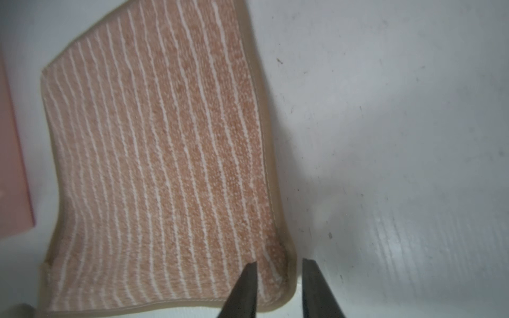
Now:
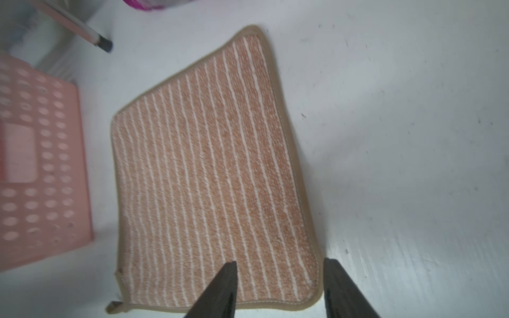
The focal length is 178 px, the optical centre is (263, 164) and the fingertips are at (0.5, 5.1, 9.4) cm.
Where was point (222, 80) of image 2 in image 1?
[173, 14]
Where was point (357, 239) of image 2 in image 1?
[344, 221]
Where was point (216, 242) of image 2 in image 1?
[171, 226]
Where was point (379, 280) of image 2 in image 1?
[368, 271]
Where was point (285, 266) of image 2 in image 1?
[250, 259]
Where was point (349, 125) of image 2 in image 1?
[338, 72]
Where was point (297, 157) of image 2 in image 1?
[269, 116]
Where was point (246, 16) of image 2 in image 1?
out of view
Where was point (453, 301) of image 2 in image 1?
[460, 294]
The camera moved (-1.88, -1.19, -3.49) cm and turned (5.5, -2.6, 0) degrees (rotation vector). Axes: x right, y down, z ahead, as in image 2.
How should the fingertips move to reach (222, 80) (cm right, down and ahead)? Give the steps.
In image 1: (173, 14)
Lens distortion: small
Corrected for the turn = (173, 14) rotated by (-5.5, 2.6, 0) degrees = (189, 44)
Parallax in y = 44 - 80 = -36 px
Pixels from centre = 44 - 164 = -120 px
Depth = (focal length · move down - pixels from centre · move ahead) / parallax = (178 · (-1.19) - (-120) · (-3.49)) / (-36) = (-211.82 - 418.8) / (-36) = -630.62 / (-36) = 17.5 cm
Right of the camera ≈ -4.0 cm
Down from the camera ≈ -7.7 cm
Offset = (right, down, depth) - fingertips = (-4.0, -7.7, 17.5) - (0.5, 5.1, 9.4) = (-4.5, -12.8, 8.1) cm
Between the fingers? no
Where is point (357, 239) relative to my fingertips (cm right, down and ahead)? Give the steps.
In image 1: (344, 221)
Lens distortion: small
Corrected for the turn = (344, 221) rotated by (-5.5, 2.6, 0) degrees = (357, 242)
Parallax in y = 242 - 239 = 3 px, too small to triangulate
Estimated depth ≈ 13.3 cm
Right of the camera ≈ 7.0 cm
Down from the camera ≈ 5.3 cm
Offset = (right, down, depth) - fingertips = (7.0, 5.3, 13.3) - (0.5, 5.1, 9.4) = (6.5, 0.2, 3.9) cm
Between the fingers? no
